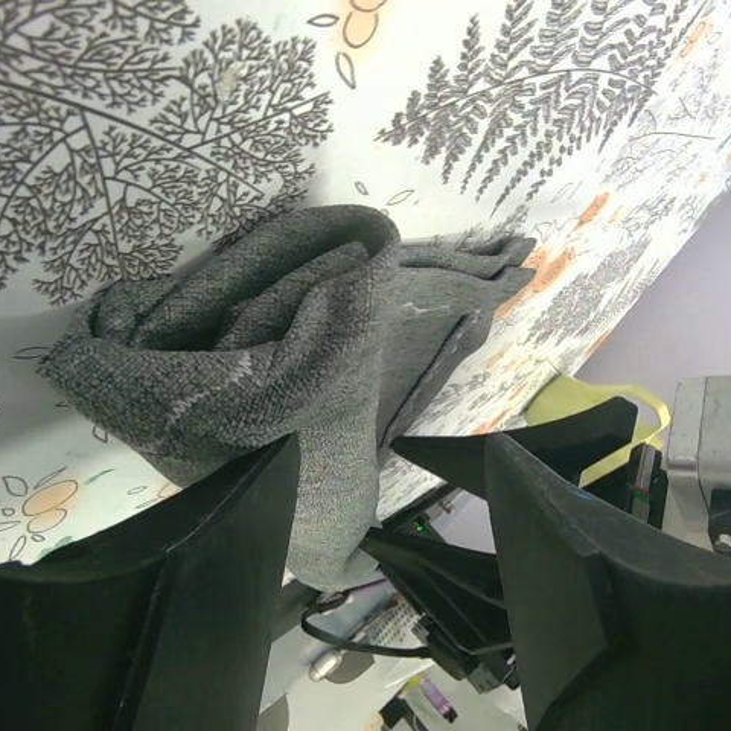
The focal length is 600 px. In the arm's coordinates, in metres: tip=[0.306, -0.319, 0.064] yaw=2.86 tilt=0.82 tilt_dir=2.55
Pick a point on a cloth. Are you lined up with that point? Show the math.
Cloth: pixel (323, 328)
Going straight down, the gripper lands at: (346, 402)
Gap right in the image ≈ 0.002 m
Gap up in the image ≈ 0.031 m
Image right, in the arm's axes = (cos(yaw), sin(yaw)) = (cos(2.86), sin(2.86)) = (-0.961, 0.278)
Image up, in the arm's axes = (-sin(yaw), cos(yaw)) = (-0.278, -0.961)
Move = gap right * image right + gap up * image up = 0.002 * (-0.961, 0.278) + 0.031 * (-0.278, -0.961) = (-0.011, -0.029) m
Goal = tip + move = (0.306, -0.319) + (-0.011, -0.029) = (0.295, -0.348) m
Length of the move = sqrt((-0.011)^2 + (-0.029)^2) = 0.031 m
Lined up (within 0.02 m)? 0.031 >= 0.02, so no
